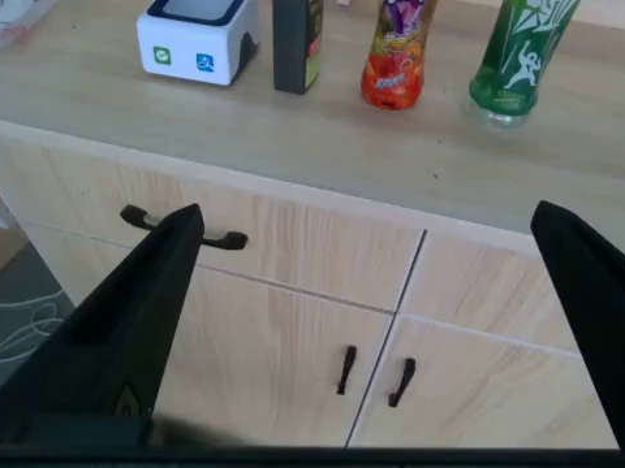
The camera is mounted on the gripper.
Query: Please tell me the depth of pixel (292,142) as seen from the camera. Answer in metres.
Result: 0.41 m or so.
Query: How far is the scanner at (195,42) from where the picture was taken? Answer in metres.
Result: It's roughly 0.43 m from the lens.
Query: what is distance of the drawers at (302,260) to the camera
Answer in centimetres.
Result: About 44 cm.
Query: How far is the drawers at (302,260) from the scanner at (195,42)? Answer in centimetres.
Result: About 24 cm.
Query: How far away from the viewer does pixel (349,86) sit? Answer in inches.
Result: About 19 in.
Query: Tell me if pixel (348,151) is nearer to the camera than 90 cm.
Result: yes
